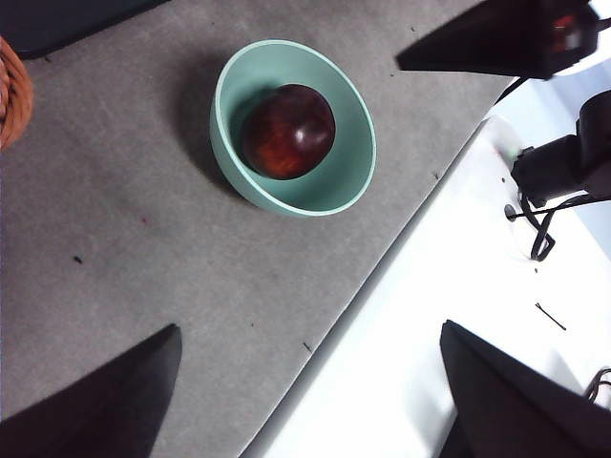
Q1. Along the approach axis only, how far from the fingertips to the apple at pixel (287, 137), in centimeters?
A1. roughly 17.9 cm

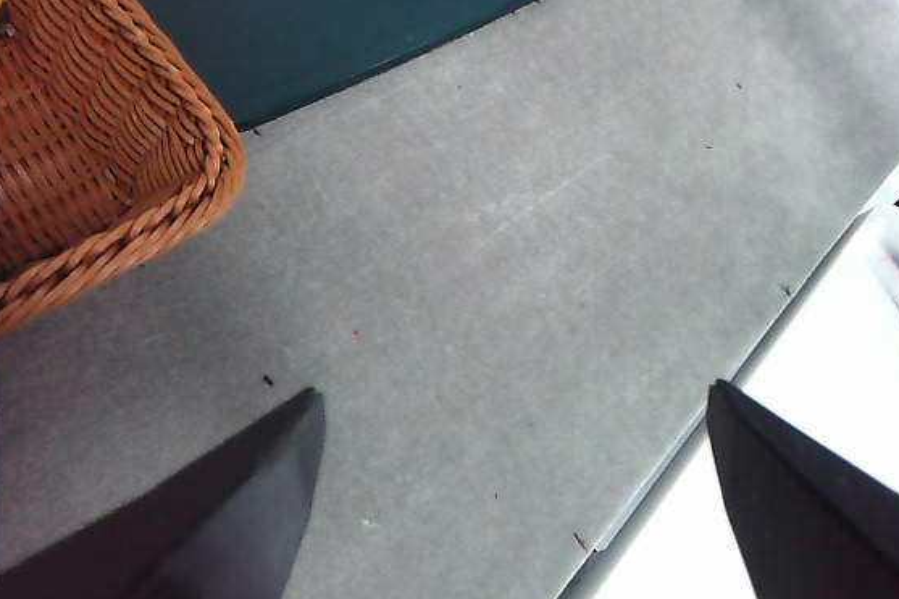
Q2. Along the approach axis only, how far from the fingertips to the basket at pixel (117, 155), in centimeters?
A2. roughly 19.3 cm

